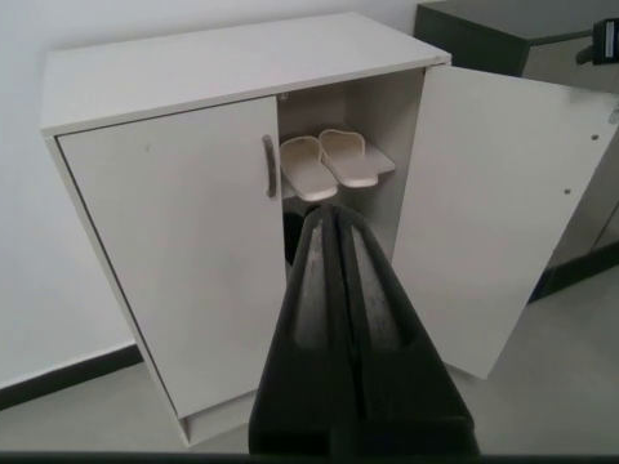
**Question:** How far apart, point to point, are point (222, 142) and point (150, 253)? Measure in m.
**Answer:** It's about 0.158 meters.

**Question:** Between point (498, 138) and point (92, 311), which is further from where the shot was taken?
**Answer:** Probably point (92, 311).

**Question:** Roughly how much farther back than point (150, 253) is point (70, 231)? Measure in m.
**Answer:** The gap is 0.227 meters.

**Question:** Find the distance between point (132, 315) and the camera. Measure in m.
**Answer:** The camera is 0.532 meters from point (132, 315).

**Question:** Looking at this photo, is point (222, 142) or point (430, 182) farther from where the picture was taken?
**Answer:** Point (430, 182).

